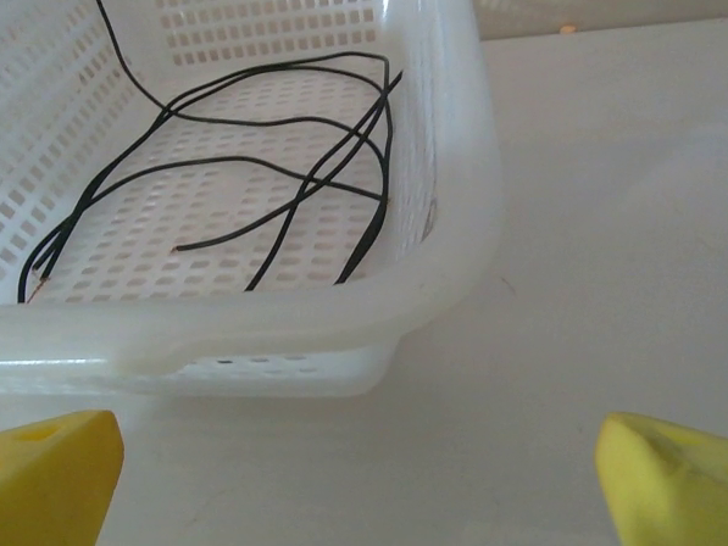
depth of the point at (588, 84):
30.9 cm.
the point at (532, 179) → the point at (224, 70) length:
24.8 cm.
the point at (466, 121) z distance from camera:
11.9 cm.
depth reading for the point at (532, 179):
25.6 cm.
the point at (34, 234) depth value:
25.9 cm.
